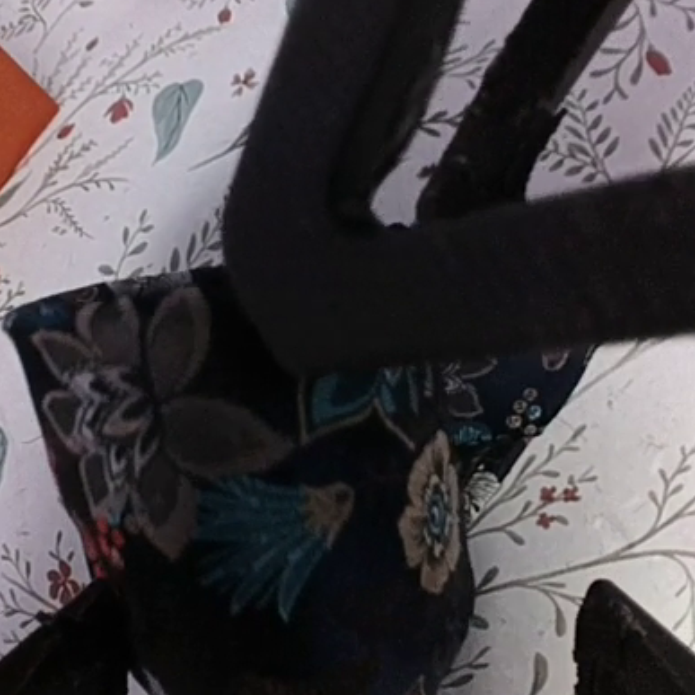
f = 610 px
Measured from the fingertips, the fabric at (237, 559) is 3.8 cm away.
